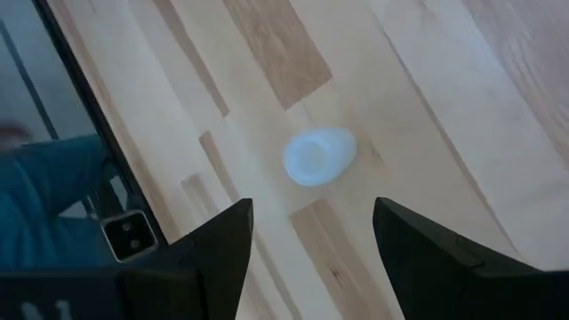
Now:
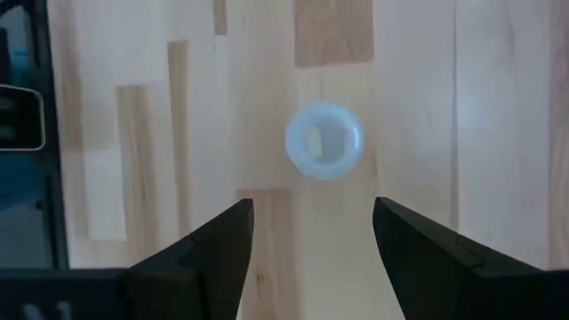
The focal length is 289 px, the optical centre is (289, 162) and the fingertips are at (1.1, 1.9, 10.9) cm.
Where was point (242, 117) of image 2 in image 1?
[266, 163]
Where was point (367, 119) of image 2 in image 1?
[353, 122]
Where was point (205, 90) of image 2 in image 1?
[235, 156]
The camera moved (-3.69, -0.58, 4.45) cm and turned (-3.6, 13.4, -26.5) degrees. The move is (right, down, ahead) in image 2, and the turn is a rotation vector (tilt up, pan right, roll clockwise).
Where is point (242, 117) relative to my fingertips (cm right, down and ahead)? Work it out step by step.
In image 1: (266, 163)
Lens distortion: small
Without the rotation = (266, 163) rotated by (3.6, -13.4, 26.5) degrees = (204, 118)
Disparity in x = 204 - 242 = -38 px
Pixels from centre = 204 - 289 = -85 px
Depth = (focal length * move right - pixels from centre * move ahead) / disparity = (289 * (-3.69) - (-85) * 4.45) / (-38) = (-1066.41 - (-378.25)) / (-38) = -688.16 / (-38) = 18.1 cm
Right of the camera = (x - centre x) * depth / focal length = (242 - 289) * 18.1 / 289 = -2.9 cm
Down from the camera = (y - centre y) * depth / focal length = (117 - 162) * 18.1 / 289 = -2.8 cm
Offset = (right, down, depth) - fingertips = (-2.9, -2.8, 18.1) - (1.1, 1.9, 10.9) = (-4.0, -4.7, 7.2) cm
Between the fingers? no
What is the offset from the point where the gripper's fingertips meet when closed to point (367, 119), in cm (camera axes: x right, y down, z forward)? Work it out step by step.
In image 1: (353, 122)
Lens distortion: small
Without the rotation = (353, 122) rotated by (3.6, -13.4, 26.5) degrees = (302, 122)
Disparity in x = 302 - 367 = -65 px
Pixels from centre = 302 - 289 = 13 px
Depth = (focal length * move right - pixels from centre * move ahead) / disparity = (289 * (-3.69) - 13 * 4.45) / (-65) = (-1066.41 - 57.85) / (-65) = -1124.26 / (-65) = 17.3 cm
Right of the camera = (x - centre x) * depth / focal length = (367 - 289) * 17.3 / 289 = 4.7 cm
Down from the camera = (y - centre y) * depth / focal length = (119 - 162) * 17.3 / 289 = -2.6 cm
Offset = (right, down, depth) - fingertips = (4.7, -2.6, 17.3) - (1.1, 1.9, 10.9) = (3.6, -4.5, 6.4) cm
Between the fingers? no
